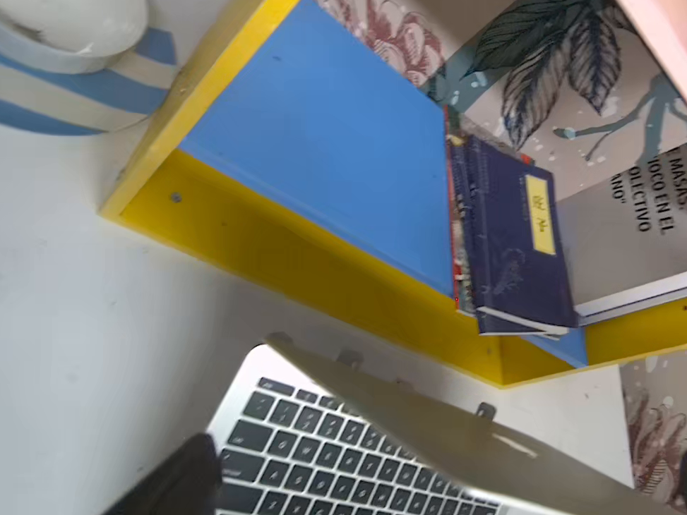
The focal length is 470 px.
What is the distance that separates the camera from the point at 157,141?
343 millimetres

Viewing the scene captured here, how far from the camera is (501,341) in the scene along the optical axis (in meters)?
0.673

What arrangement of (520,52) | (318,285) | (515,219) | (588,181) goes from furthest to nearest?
(588,181)
(520,52)
(318,285)
(515,219)

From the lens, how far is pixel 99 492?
0.395m

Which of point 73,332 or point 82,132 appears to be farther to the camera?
point 82,132

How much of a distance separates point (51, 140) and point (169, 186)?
8.8 centimetres

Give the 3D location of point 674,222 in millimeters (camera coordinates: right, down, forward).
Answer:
(358, -32, 453)

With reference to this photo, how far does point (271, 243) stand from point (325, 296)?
0.254 feet

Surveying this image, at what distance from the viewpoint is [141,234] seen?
0.455 metres

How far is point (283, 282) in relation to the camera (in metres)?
0.509

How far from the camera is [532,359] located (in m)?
0.617

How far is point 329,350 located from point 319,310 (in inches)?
1.59

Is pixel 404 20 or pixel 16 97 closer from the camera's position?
pixel 16 97

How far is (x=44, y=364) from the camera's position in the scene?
39.8 cm

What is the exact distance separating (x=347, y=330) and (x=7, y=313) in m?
0.275

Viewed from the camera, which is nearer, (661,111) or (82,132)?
(82,132)

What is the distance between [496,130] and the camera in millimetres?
777

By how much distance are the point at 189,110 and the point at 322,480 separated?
0.251 meters

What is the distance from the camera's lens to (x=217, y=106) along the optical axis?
35.7cm

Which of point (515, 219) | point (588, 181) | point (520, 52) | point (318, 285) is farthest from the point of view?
point (588, 181)

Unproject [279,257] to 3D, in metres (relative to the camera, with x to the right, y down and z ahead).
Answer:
(-0.058, -0.003, 0.513)

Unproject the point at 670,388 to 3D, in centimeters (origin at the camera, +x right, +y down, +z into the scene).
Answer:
(63.2, 24.4, 84.6)

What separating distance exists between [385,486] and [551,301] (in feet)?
0.741
